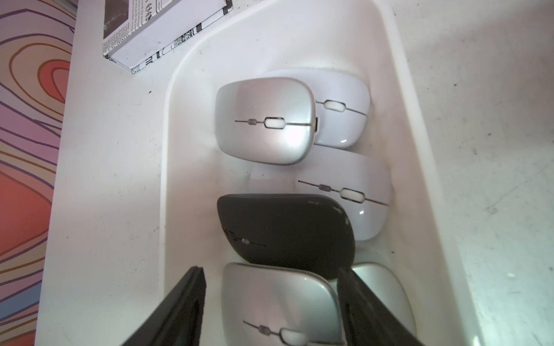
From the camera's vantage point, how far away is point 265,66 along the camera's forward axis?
6.89 inches

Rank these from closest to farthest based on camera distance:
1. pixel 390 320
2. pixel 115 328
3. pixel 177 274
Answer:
pixel 390 320 → pixel 177 274 → pixel 115 328

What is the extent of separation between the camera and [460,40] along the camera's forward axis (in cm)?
14.3

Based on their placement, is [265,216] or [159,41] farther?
[159,41]

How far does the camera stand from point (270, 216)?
0.419 feet

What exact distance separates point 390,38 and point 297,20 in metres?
0.069

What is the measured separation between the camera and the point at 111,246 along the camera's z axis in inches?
9.83

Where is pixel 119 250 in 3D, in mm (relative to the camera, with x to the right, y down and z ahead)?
(-200, 94, 243)

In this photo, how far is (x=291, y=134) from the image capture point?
4.96 inches

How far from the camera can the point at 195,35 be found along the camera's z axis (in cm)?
25.4

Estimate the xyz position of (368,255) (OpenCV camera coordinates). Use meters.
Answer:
(0.065, 0.058, 0.140)

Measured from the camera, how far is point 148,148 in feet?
0.832

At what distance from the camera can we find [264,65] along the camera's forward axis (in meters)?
0.175

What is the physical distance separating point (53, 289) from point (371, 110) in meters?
0.468

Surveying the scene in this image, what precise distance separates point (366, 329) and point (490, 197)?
0.121m

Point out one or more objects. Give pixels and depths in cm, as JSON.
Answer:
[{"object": "storage box", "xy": [167, 180], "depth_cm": 13.9}, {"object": "matte black mouse", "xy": [284, 231], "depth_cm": 12.4}, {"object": "silver mouse", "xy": [278, 302], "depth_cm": 11.3}]

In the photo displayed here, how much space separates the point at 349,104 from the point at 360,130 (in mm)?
19

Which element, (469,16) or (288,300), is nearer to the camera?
(288,300)
